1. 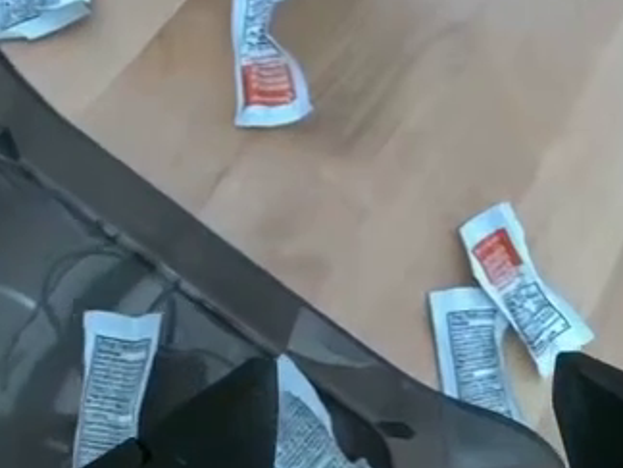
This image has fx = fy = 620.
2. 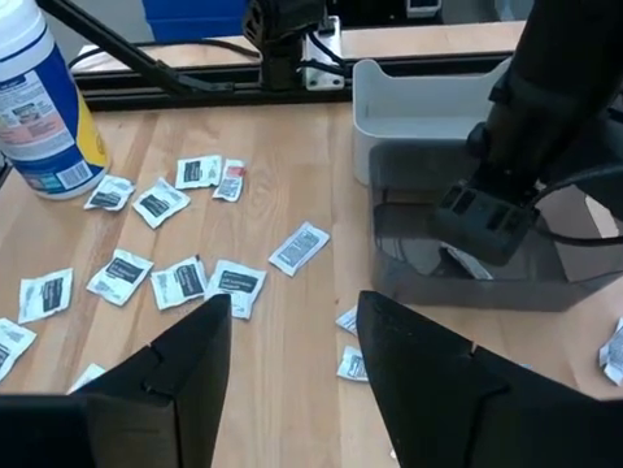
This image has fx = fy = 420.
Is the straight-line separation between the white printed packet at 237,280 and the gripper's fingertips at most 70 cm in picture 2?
Yes.
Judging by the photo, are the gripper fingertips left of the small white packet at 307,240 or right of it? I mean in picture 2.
left
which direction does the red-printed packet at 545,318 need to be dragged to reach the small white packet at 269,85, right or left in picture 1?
left
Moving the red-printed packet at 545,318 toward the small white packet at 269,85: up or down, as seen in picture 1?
up
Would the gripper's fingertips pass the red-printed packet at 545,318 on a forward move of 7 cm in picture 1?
No.
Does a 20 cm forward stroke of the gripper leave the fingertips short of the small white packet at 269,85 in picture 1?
No.
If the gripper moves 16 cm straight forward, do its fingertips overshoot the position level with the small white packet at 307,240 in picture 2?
No.
